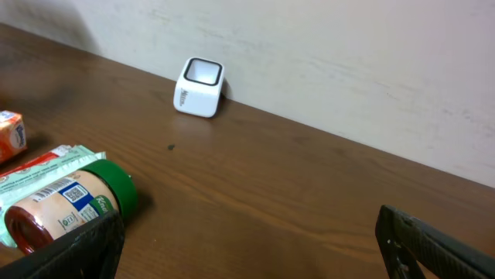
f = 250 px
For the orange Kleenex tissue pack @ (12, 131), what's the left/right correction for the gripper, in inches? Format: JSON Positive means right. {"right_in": -10.7}
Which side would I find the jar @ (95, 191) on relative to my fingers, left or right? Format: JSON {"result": "left"}
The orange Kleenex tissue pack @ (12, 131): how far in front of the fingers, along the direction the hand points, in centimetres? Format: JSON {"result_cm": 19.4}
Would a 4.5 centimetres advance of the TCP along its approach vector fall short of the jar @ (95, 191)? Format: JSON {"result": true}
